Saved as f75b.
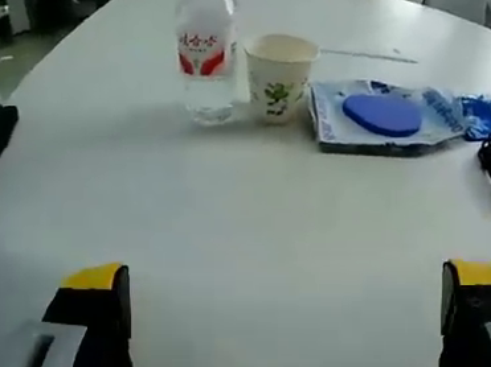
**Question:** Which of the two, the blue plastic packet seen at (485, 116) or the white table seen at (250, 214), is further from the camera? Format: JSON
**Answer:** {"estimate": "blue plastic packet"}

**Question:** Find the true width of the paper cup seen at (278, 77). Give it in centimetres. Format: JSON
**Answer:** {"estimate_cm": 5.9}

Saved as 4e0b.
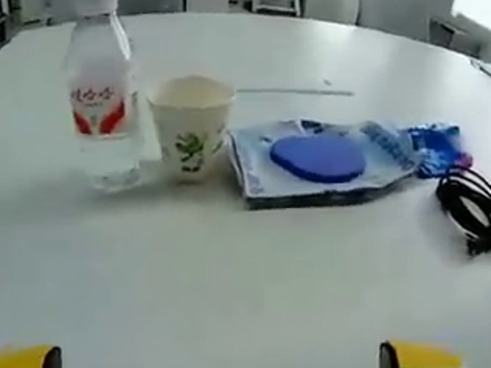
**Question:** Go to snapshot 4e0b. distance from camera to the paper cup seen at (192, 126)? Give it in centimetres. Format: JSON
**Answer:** {"estimate_cm": 25.4}

